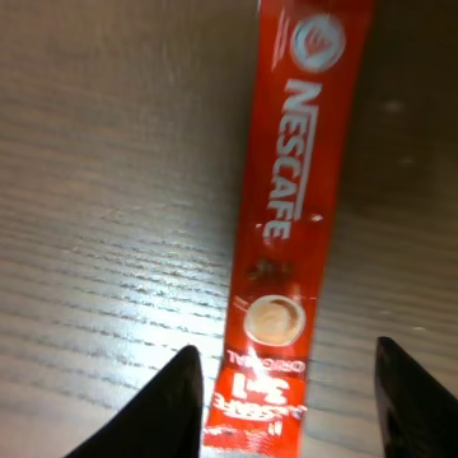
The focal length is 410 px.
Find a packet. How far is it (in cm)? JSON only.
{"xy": [312, 29], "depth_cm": 11.5}
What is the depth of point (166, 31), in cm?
12.7
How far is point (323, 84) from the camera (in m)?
0.118
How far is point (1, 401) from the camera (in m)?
0.144
